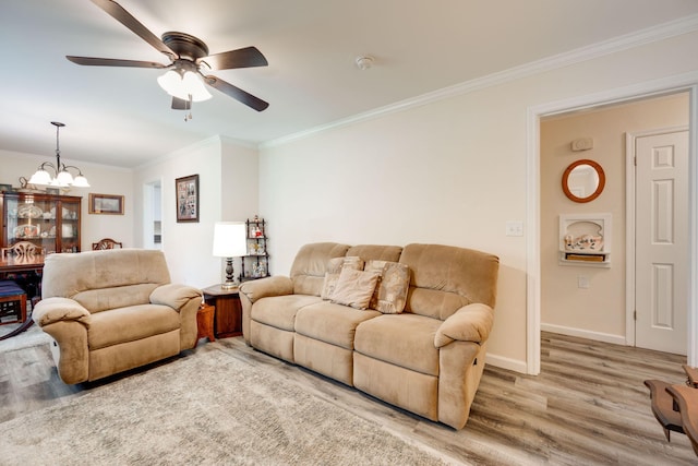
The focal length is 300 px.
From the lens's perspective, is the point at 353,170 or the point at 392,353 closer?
the point at 392,353

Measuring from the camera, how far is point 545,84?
2.34 meters

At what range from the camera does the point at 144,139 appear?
4230 millimetres

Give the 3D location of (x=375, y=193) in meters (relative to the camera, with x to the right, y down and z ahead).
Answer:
(0.30, -0.44, 3.31)

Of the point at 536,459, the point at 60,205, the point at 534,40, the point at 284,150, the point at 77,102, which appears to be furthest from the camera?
the point at 60,205

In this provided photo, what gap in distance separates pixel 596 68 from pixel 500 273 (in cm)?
168

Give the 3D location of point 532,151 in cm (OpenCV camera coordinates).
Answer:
(148, -66, 238)

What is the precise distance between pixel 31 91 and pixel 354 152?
3116 millimetres

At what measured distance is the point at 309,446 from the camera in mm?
1634

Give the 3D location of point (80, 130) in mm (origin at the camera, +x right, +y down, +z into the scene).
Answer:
(-3502, -1335, 3852)

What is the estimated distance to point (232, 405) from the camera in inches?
79.3

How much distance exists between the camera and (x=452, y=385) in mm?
1723

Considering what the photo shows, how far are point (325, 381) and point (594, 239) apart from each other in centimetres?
312

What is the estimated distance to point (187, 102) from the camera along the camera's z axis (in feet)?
7.37

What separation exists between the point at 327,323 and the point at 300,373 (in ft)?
1.82

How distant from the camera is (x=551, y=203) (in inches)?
135

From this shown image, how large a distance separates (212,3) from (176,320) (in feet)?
8.06

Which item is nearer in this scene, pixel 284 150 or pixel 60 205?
pixel 284 150

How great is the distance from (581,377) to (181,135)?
205 inches

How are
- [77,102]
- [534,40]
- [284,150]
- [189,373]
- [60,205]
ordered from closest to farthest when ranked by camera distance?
[534,40]
[189,373]
[77,102]
[284,150]
[60,205]

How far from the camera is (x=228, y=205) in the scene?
421cm

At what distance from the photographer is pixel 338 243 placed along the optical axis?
3.42 m

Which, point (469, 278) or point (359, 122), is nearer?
point (469, 278)
